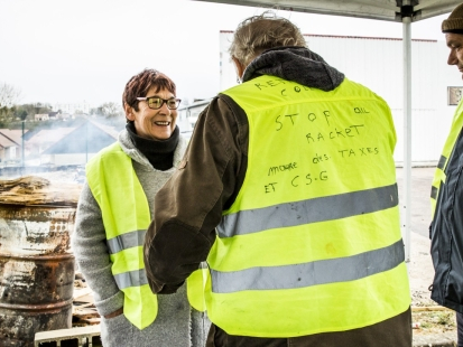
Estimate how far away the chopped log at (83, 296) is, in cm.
546.5
